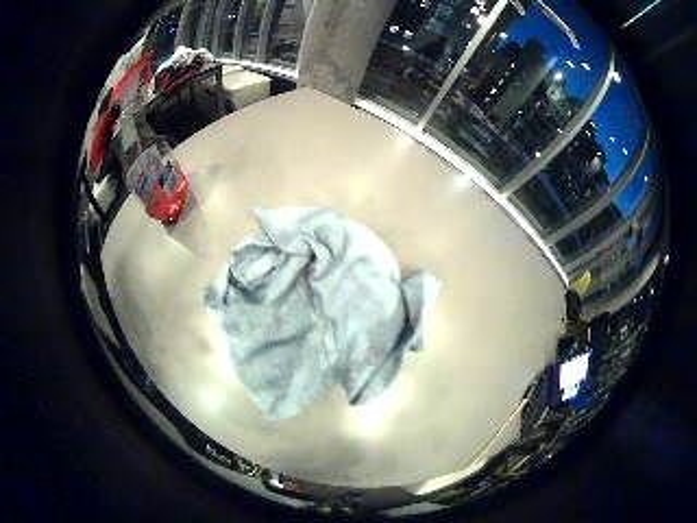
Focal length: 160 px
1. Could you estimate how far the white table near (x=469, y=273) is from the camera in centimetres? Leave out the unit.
34.7
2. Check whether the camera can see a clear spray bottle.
No.
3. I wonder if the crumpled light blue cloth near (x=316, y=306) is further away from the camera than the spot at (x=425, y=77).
No.
